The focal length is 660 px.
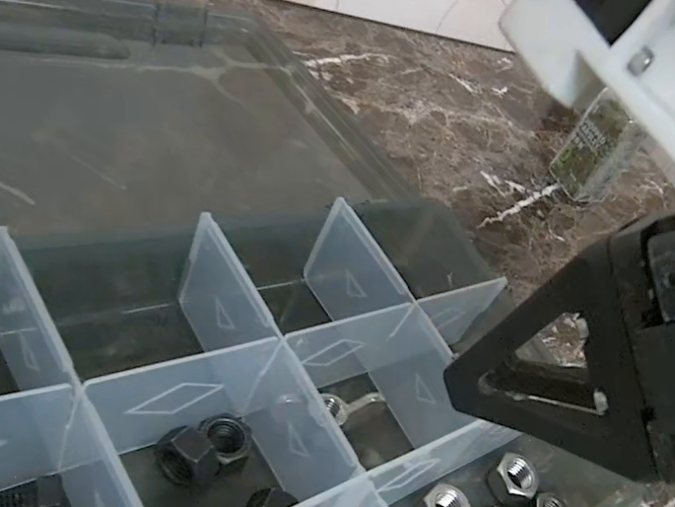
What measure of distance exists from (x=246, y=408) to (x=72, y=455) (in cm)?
7.6

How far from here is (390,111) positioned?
54.0 cm

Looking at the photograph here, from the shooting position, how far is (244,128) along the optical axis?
44.9 cm

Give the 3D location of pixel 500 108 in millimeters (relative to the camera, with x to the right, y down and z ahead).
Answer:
(155, -122, 625)

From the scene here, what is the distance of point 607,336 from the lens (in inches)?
6.75

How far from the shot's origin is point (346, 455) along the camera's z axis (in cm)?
24.2

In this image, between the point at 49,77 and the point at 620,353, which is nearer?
the point at 620,353

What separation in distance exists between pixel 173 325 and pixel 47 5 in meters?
0.213

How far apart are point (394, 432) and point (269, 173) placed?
0.175m

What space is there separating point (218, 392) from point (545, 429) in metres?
0.134

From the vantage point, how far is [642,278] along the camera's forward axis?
162mm

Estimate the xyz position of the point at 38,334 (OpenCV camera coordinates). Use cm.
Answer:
(-9.2, 2.7, 23.9)

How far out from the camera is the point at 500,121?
1.997 feet

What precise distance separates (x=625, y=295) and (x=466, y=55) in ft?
1.770

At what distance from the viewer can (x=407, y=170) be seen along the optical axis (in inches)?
19.50

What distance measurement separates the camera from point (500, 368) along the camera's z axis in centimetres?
22.2

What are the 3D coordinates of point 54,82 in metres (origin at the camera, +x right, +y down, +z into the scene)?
(-0.140, -0.078, 0.408)

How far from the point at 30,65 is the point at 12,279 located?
0.192 meters

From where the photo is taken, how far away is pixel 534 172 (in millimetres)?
577
